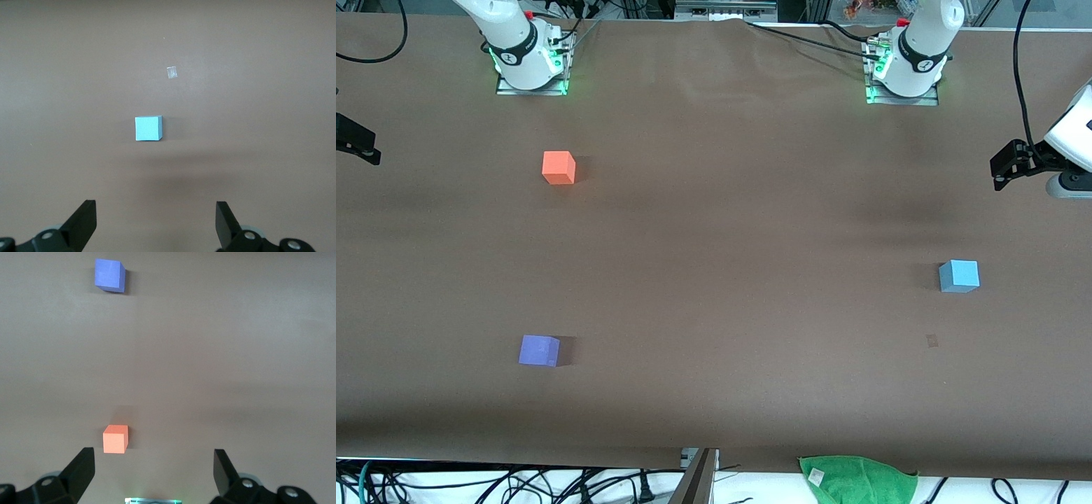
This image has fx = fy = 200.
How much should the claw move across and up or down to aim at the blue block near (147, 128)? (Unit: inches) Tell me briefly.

1.7 inches left and 1.2 inches up should do it.

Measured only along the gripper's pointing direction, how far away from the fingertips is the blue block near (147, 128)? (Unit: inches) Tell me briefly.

Roughly 13.5 inches.

